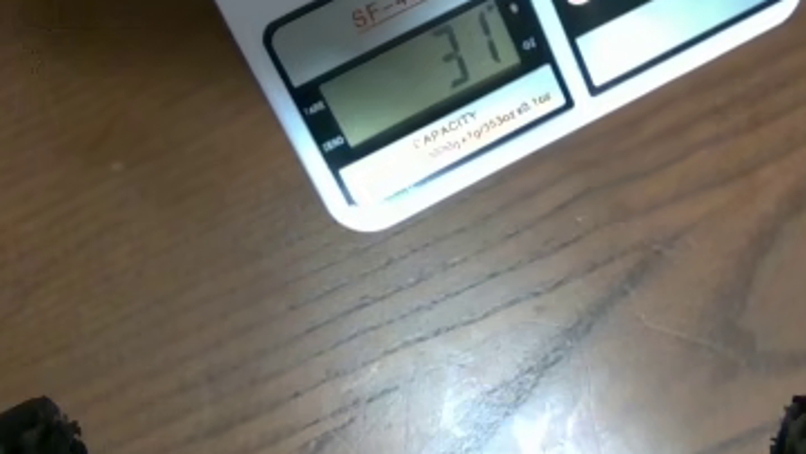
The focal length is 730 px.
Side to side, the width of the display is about 1.8 cm.
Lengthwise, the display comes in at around 5.0 cm.
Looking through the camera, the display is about 19.2 cm away.
